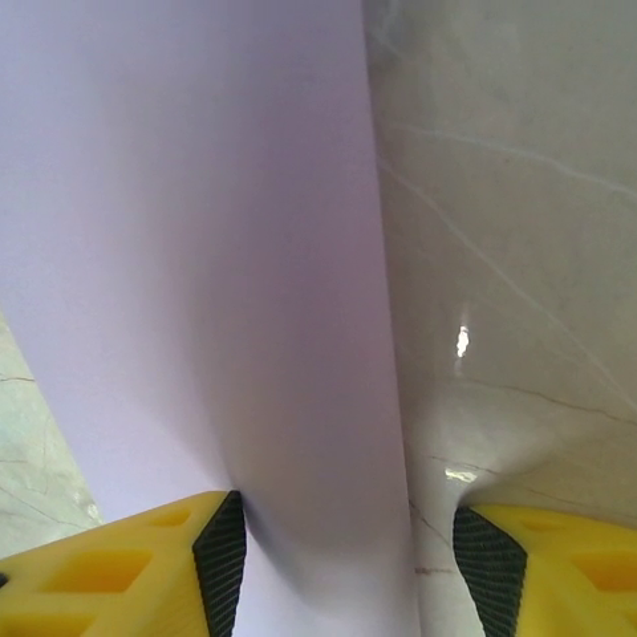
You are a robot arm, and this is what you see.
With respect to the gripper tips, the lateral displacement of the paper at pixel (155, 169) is 2.9 cm left.
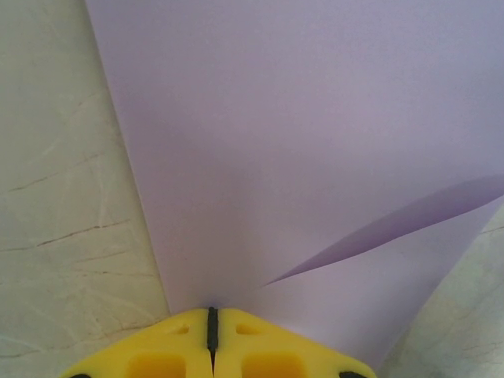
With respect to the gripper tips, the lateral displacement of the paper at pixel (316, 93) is 2.1 cm right.
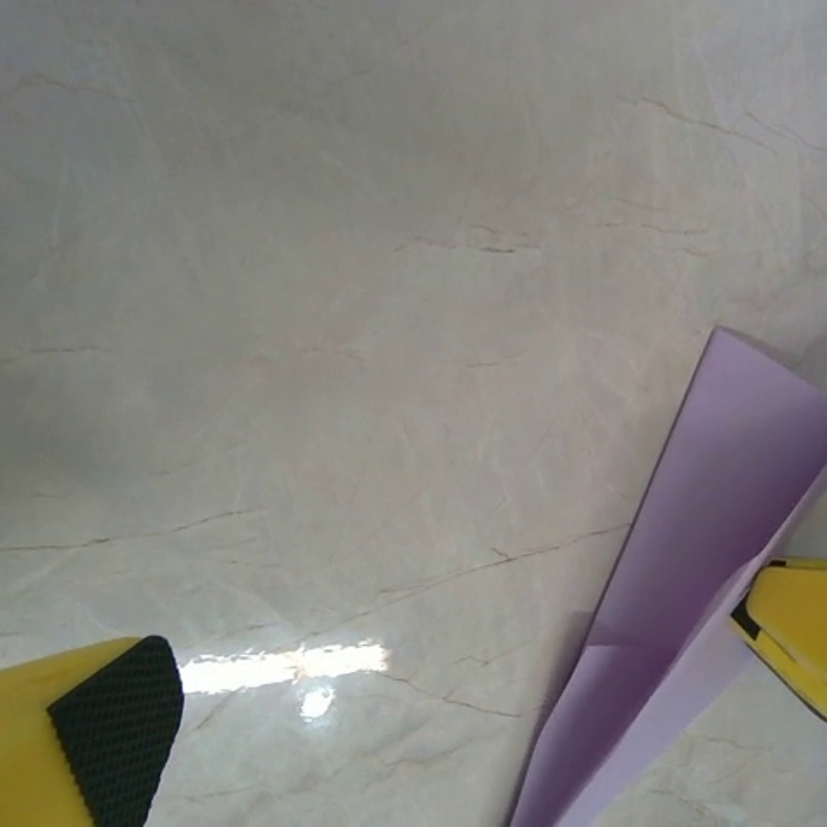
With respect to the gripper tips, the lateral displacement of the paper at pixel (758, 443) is 9.1 cm right.
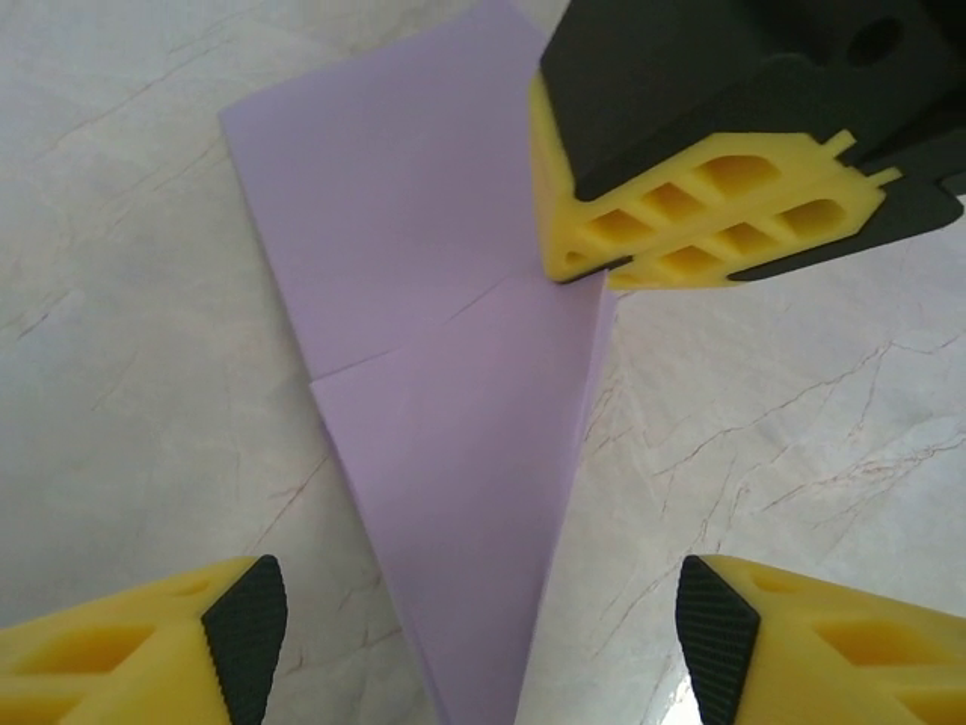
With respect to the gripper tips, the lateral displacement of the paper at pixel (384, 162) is 3.0 cm left.
